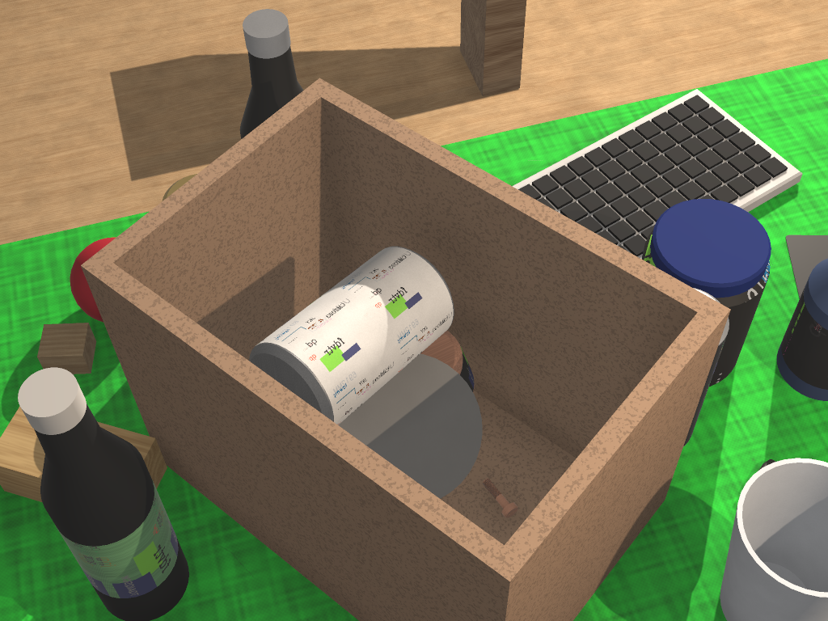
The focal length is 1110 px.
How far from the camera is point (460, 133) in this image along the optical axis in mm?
2280

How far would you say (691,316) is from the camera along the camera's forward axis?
1.988 feet

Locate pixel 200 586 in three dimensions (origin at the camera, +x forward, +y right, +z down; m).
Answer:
(0.744, -0.142, 0.184)

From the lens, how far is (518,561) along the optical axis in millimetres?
516

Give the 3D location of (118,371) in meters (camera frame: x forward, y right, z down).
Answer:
(0.850, -0.225, 0.047)

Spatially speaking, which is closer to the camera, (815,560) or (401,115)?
(815,560)

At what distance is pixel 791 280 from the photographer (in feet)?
2.926

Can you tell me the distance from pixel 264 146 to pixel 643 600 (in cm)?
38.2

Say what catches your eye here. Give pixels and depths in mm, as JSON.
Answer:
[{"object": "bolt", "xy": [500, 500], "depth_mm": 766}, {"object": "block", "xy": [67, 347], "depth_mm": 834}]

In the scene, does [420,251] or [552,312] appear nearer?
[552,312]

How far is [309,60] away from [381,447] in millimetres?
1847

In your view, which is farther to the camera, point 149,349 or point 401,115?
point 401,115

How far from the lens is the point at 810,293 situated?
0.768 m

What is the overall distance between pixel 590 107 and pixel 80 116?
41.94 inches

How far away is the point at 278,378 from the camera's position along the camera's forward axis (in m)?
0.638

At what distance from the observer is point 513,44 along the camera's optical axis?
225.4 centimetres

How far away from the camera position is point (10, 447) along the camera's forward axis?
76.3 centimetres

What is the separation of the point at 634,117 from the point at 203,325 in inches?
18.56
